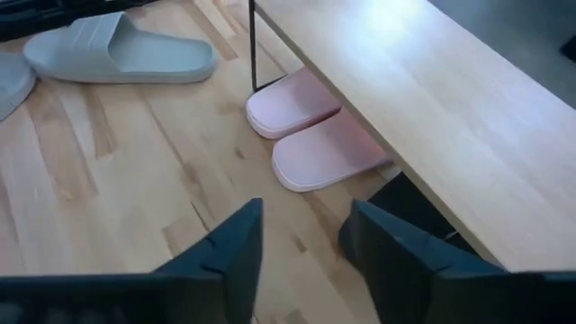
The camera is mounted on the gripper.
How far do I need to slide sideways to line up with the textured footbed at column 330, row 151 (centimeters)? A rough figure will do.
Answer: From here, 5 cm right.
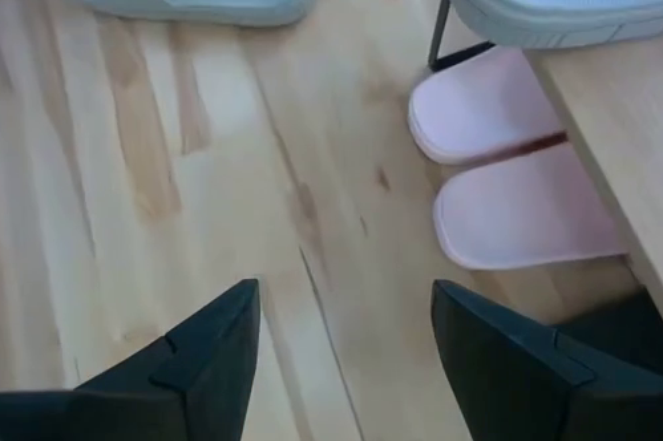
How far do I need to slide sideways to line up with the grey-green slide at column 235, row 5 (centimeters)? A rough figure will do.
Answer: From here, 8 cm left.
